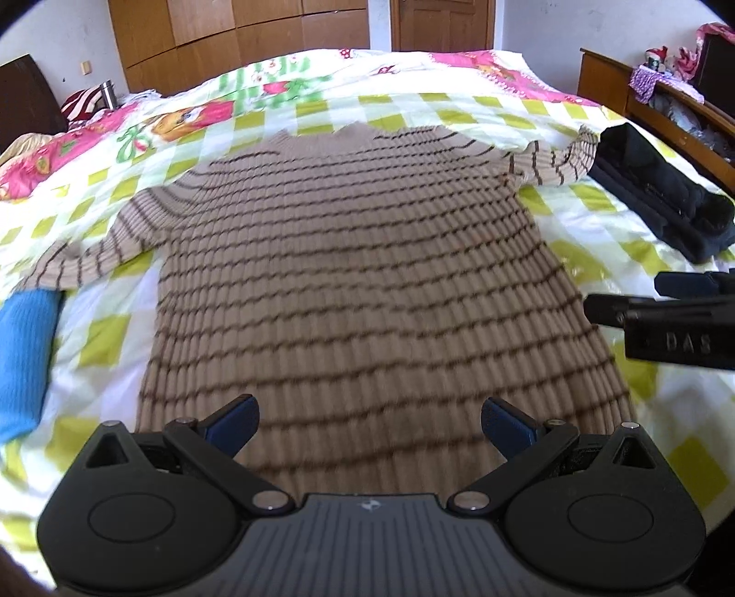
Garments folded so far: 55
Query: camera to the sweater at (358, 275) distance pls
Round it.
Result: 27 centimetres
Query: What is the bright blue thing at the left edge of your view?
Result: It is a piece of blue fabric, seen only in part.
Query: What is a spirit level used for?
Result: A spirit level is used to check whether a surface is perfectly horizontal or vertical.
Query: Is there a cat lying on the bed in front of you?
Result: No, there is no cat on the bed.
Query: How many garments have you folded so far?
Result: You have folded 55 garments so far.
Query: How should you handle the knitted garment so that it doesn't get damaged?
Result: Grip the fabric gently and lift it slowly so the knit doesn't snag or stretch.
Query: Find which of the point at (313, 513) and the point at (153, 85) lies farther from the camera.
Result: the point at (153, 85)
